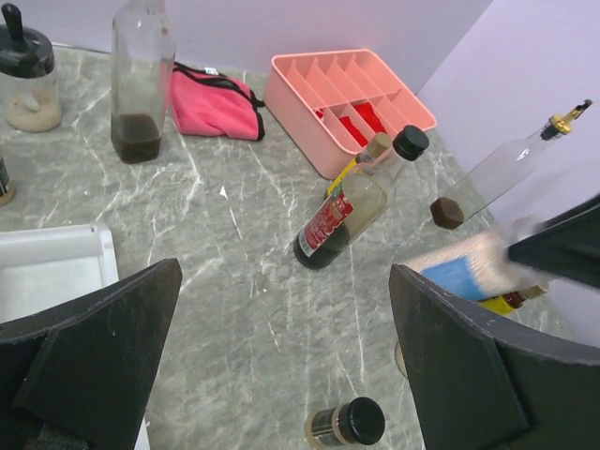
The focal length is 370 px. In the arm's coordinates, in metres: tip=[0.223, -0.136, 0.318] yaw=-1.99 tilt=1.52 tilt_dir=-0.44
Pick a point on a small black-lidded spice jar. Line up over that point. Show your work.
Small black-lidded spice jar: at (357, 422)
Going straight down, the gripper lands at: (171, 404)
Error right in the picture ≈ 0.156 m
Error up in the picture ≈ -0.019 m
Picture right, in the arm's axes = (cos(yaw), sin(yaw)) = (cos(-1.99), sin(-1.99)) = (-0.407, -0.913)
Picture up, in the arm's axes = (-sin(yaw), cos(yaw)) = (0.913, -0.407)
Move = error right · picture right + error up · picture up = 0.156 · (-0.407, -0.913) + (-0.019) · (0.913, -0.407) = (-0.081, -0.135) m
Goal = tip + move = (0.223, -0.136) + (-0.081, -0.135) = (0.142, -0.271) m
Length of the move = √((-0.081)² + (-0.135)²) = 0.157 m
Lined up to begin with (within 0.02 m)? 0.157 ≥ 0.02, so no
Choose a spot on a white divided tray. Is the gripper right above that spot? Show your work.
White divided tray: at (51, 266)
Going straight down, the gripper lands at: (171, 404)
Error right in the picture ≈ -0.155 m
Error up in the picture ≈ 0.121 m
Picture right, in the arm's axes = (cos(yaw), sin(yaw)) = (cos(-1.99), sin(-1.99)) = (-0.407, -0.913)
Picture up, in the arm's axes = (-sin(yaw), cos(yaw)) = (0.913, -0.407)
Move = error right · picture right + error up · picture up = -0.155 · (-0.407, -0.913) + 0.121 · (0.913, -0.407) = (0.174, 0.092) m
Goal = tip + move = (0.223, -0.136) + (0.174, 0.092) = (0.397, -0.044) m
Length of the move = √(0.174² + 0.092²) = 0.197 m
Lined up (within 0.02 m)? 0.197 ≥ 0.02, so no
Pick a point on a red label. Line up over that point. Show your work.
Red label: at (336, 208)
Going straight down, the gripper lands at: (171, 404)
Error right in the picture ≈ 0.128 m
Error up in the picture ≈ 0.204 m
Picture right, in the arm's axes = (cos(yaw), sin(yaw)) = (cos(-1.99), sin(-1.99)) = (-0.407, -0.913)
Picture up, in the arm's axes = (-sin(yaw), cos(yaw)) = (0.913, -0.407)
Move = error right · picture right + error up · picture up = 0.128 · (-0.407, -0.913) + 0.204 · (0.913, -0.407) = (0.134, -0.200) m
Goal = tip + move = (0.223, -0.136) + (0.134, -0.200) = (0.357, -0.336) m
Length of the move = √(0.134² + (-0.200)²) = 0.241 m
Lined up to begin with (within 0.02 m)? 0.241 ≥ 0.02, so no
